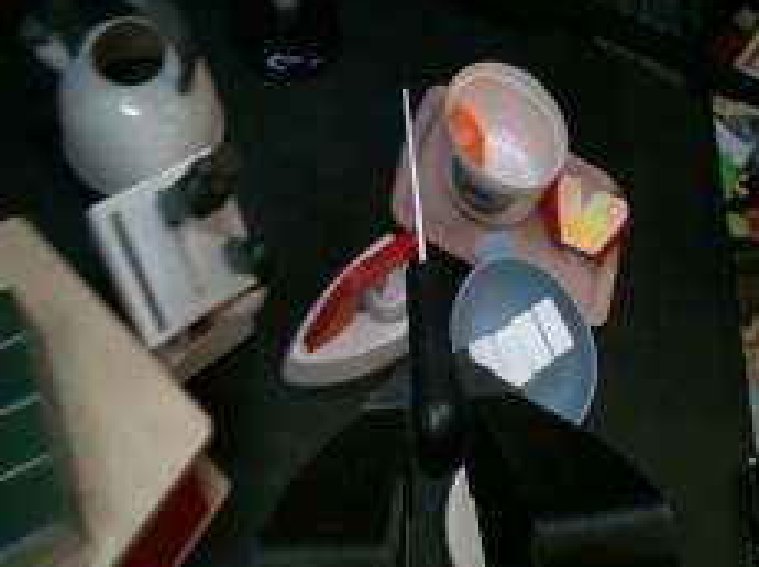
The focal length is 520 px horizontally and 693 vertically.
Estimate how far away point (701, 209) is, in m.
0.55
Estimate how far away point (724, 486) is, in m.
0.44
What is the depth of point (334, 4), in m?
0.53
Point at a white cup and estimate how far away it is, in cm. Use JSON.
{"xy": [509, 133], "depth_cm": 48.9}
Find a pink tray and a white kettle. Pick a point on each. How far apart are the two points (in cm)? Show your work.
Pink tray: at (450, 229), depth ≈ 46.6 cm
White kettle: at (136, 93), depth ≈ 38.1 cm
Gap across the image ≈ 24.6 cm
Depth gap = 46.6 - 38.1 = 8.5 cm
Straight-line distance = sqrt(gap across the image^2 + depth gap^2) = sqrt(24.6^2 + 8.5^2) = 26.0 cm
